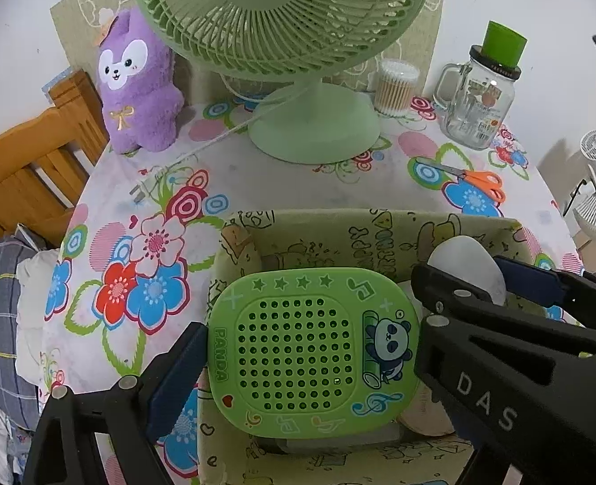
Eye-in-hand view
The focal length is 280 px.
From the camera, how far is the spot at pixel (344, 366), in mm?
101 millimeters

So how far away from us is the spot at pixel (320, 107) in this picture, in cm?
31.4 centimeters

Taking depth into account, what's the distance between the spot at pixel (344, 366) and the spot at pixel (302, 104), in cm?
29.9 centimeters

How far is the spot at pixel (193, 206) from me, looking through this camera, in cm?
28.6 centimeters

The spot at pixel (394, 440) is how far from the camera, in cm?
13.7 centimeters

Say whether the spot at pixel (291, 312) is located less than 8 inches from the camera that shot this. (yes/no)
yes

